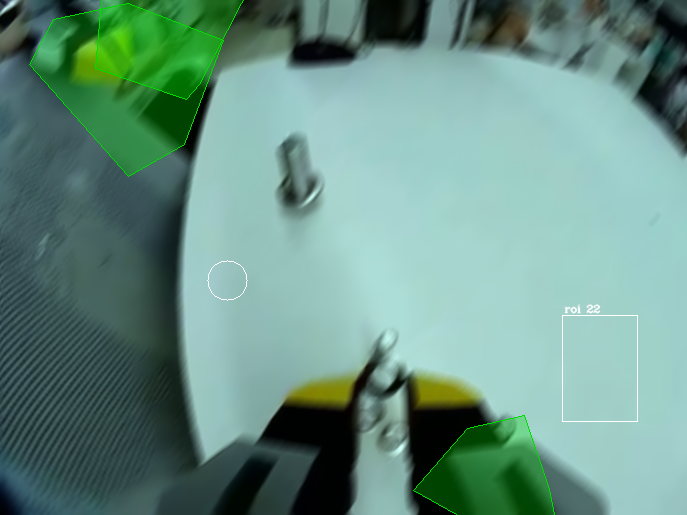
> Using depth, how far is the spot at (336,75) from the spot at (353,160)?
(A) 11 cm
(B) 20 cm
(B) 20 cm
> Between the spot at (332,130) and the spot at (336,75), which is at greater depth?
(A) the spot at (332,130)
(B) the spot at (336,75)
(B) the spot at (336,75)
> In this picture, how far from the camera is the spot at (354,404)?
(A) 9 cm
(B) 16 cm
(A) 9 cm
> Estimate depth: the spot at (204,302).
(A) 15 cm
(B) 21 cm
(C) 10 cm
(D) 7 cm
(B) 21 cm
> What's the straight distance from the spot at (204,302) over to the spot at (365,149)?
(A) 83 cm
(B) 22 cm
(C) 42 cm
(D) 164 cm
(B) 22 cm
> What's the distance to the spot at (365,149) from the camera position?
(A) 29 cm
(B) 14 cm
(A) 29 cm
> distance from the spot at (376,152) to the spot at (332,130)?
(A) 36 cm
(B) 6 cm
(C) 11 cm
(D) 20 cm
(B) 6 cm
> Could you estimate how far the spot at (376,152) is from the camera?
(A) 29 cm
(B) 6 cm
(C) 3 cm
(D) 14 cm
(A) 29 cm
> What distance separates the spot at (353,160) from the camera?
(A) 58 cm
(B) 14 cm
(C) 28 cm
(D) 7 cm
(C) 28 cm
